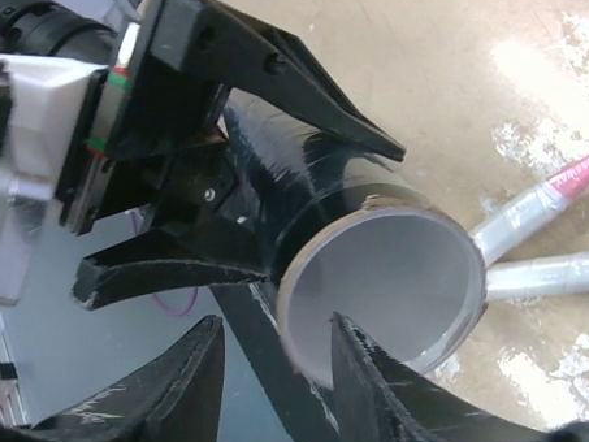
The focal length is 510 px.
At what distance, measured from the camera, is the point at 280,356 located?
465mm

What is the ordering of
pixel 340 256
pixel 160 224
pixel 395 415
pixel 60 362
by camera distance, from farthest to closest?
pixel 60 362, pixel 160 224, pixel 340 256, pixel 395 415

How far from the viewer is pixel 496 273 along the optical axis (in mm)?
351

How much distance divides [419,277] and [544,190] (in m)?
0.20

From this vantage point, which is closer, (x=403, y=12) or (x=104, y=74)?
(x=104, y=74)

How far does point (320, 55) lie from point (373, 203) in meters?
0.38

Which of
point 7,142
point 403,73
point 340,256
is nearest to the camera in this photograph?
point 7,142

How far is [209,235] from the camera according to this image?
24.6cm

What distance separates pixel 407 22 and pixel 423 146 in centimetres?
11.4

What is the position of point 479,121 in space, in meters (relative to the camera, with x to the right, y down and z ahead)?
(0.141, -0.076, 0.402)

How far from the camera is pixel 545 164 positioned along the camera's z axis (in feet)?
1.20

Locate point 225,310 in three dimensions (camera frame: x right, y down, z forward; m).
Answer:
(-0.070, 0.091, 0.515)

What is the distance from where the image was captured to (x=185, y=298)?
55.5 centimetres

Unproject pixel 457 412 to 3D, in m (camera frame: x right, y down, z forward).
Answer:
(0.024, 0.028, 0.074)

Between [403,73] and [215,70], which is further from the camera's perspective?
[403,73]

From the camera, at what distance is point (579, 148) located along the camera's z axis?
35.6 cm

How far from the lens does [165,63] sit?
0.16 metres

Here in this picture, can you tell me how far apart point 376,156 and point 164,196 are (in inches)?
3.77

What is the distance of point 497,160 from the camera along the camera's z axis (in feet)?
1.27

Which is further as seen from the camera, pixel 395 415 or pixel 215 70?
pixel 215 70

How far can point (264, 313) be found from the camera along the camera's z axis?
19.07 inches

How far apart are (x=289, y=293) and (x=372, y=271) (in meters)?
0.03

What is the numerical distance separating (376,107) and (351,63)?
0.180 feet
